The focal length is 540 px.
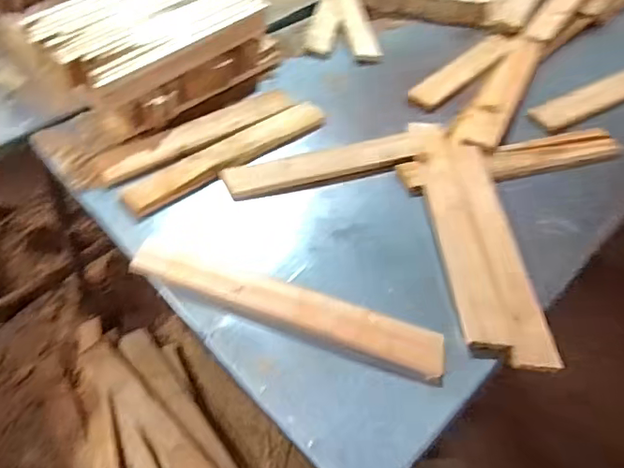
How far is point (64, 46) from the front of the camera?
1035 millimetres

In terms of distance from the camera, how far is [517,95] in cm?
136.4

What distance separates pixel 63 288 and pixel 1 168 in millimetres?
505

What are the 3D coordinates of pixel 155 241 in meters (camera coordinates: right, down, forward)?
(-0.276, 0.014, 0.925)

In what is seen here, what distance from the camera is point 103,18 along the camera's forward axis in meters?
1.094

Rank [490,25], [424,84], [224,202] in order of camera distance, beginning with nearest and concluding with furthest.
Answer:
[224,202] < [424,84] < [490,25]

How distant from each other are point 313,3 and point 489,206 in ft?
2.487

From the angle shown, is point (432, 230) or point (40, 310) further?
point (40, 310)

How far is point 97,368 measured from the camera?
1395 millimetres

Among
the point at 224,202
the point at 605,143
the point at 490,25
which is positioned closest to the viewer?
the point at 224,202

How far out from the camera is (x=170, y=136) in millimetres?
1106

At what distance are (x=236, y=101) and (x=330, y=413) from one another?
2.348ft

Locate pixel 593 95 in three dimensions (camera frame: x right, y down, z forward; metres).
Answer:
(0.695, -0.354, 1.471)

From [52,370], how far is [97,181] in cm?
67.2

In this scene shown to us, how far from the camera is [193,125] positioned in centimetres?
114.3

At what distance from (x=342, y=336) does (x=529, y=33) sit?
106.3 cm

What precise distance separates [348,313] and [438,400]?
176 millimetres

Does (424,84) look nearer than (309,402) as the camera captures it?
No

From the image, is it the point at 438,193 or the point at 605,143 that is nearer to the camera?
the point at 438,193

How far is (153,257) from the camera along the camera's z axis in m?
0.907

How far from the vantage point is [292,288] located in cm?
93.7

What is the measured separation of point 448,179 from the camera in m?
1.164

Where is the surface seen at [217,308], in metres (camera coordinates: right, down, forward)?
(-0.158, 0.122, 0.898)
